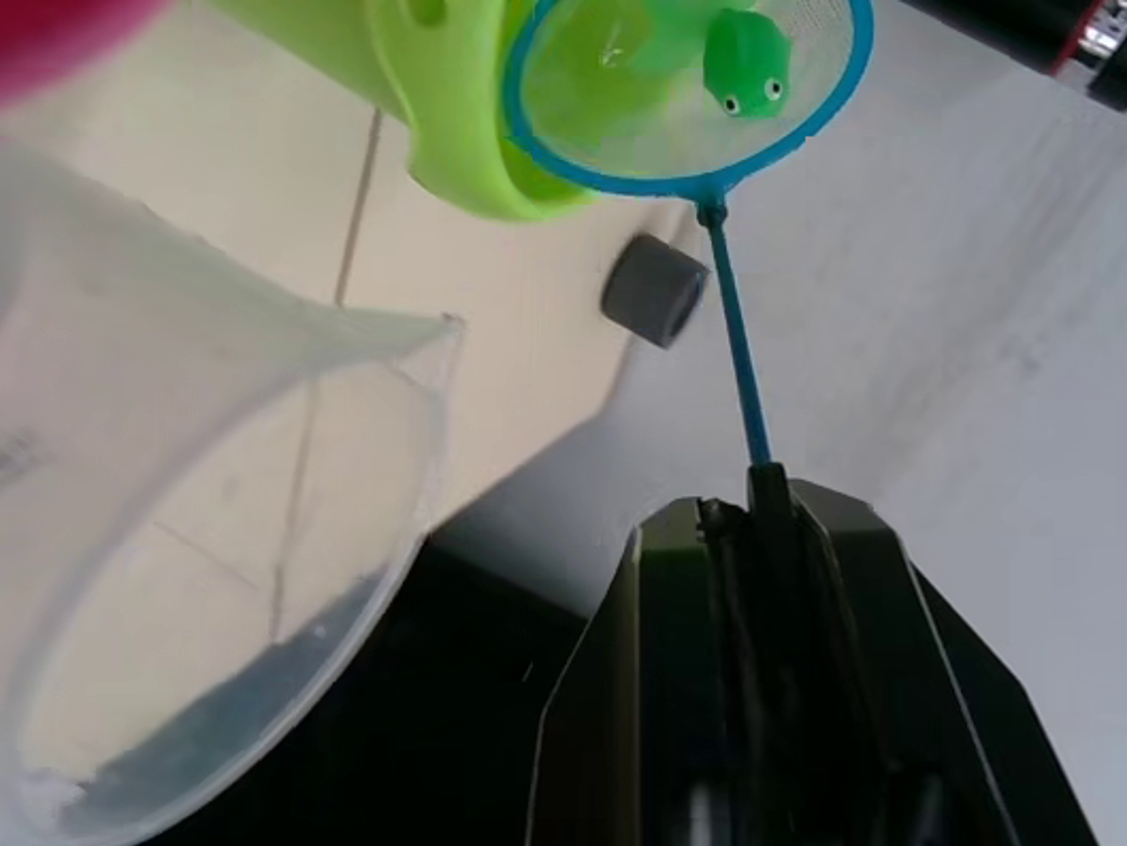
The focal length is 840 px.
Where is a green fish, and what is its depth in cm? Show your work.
Pixel: (738, 56)
Edges: (704, 64), (789, 64)
Size in pixels = 789 - 704 = 85 px
Actual size ~ 1.6 cm
Depth = focal length * actual size / size in pixels = 840 * 1.6 / 85 = 15.8 cm
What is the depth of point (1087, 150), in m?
0.49
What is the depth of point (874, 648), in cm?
6.4
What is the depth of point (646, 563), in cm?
7.2
